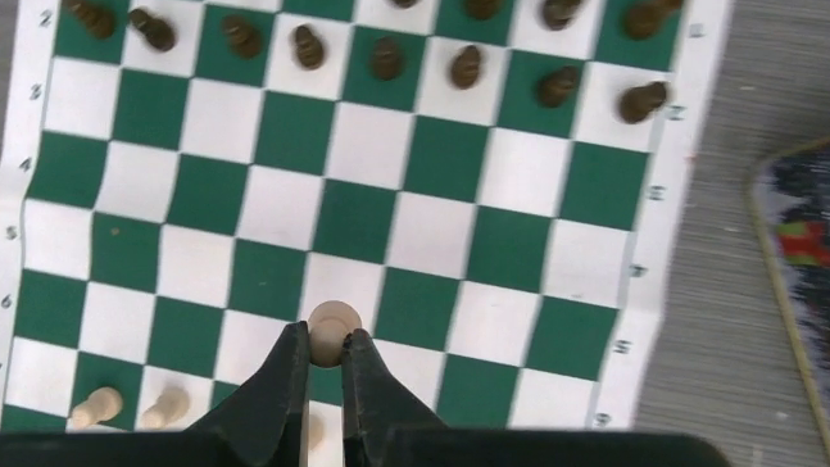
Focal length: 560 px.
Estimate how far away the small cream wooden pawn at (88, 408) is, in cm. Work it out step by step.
True size ≈ 2.7 cm
Edges: (70, 415), (121, 397)
Apparent size = √((121 - 70)² + (415 - 397)²) = 54 px
Distance from the camera = focal length × true size / apparent size = 560 × 2.7 / 54 = 28.0 cm
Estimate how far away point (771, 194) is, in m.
0.24
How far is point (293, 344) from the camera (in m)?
0.12
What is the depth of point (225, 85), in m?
0.27
